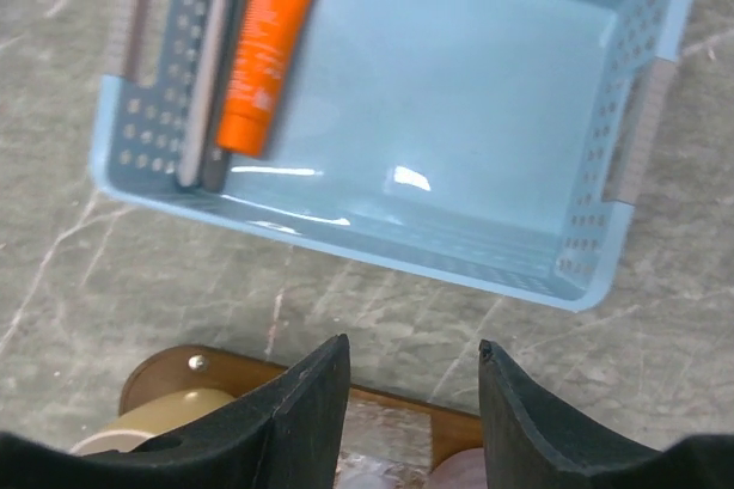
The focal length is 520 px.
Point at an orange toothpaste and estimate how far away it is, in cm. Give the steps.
Position in the image: (264, 80)
Endpoints: (234, 63), (283, 79)
Size in pixels = sqrt((283 - 234)^2 + (79 - 63)^2) = 52 px
Real size ≈ 3.1 cm
Depth = focal length * real size / size in pixels = 520 * 3.1 / 52 = 31.0 cm
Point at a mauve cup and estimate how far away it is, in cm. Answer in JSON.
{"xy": [458, 481], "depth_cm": 31.1}
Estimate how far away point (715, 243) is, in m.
0.37
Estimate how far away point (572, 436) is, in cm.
7.7
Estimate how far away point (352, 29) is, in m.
0.35
